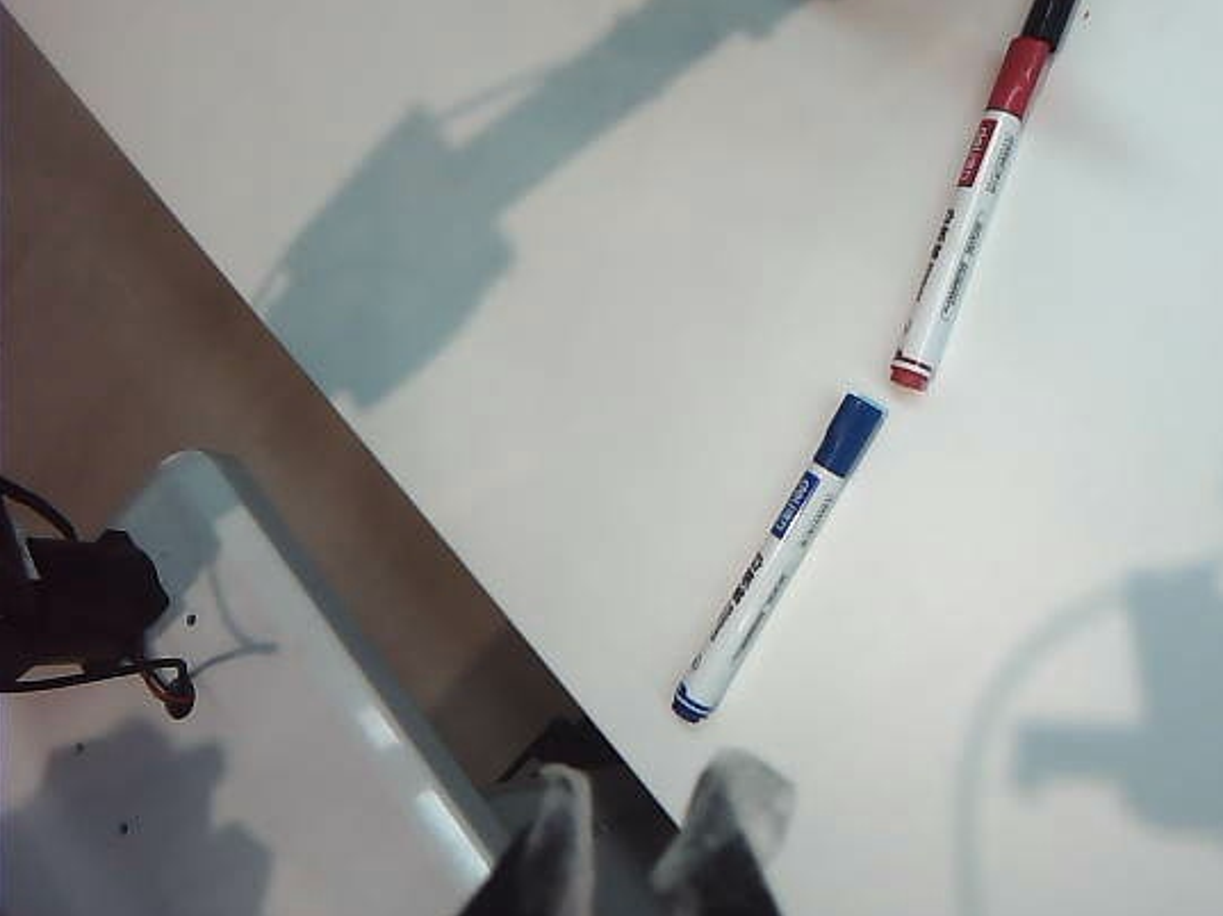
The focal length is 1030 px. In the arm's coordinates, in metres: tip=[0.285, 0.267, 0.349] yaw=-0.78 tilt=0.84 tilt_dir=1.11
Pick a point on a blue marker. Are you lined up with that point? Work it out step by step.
Blue marker: at (850, 434)
Spot straight below the gripper: (1010, 667)
Offset right in the image ~ -0.055 m
Offset up in the image ~ 0.087 m
Image right, in the arm's axes = (cos(yaw), sin(yaw)) = (cos(-0.78), sin(-0.78)) = (0.711, -0.703)
Image up, in the arm's axes = (-sin(yaw), cos(yaw)) = (0.703, 0.711)
Move = offset right * image right + offset up * image up = -0.055 * (0.711, -0.703) + 0.087 * (0.703, 0.711) = (0.022, 0.101) m
Goal = tip + move = (0.285, 0.267) + (0.022, 0.101) = (0.307, 0.368) m
Length of the move = sqrt(0.022**2 + 0.101**2) = 0.103 m
Lined up (within 0.02 m)? 0.103 >= 0.02, so no
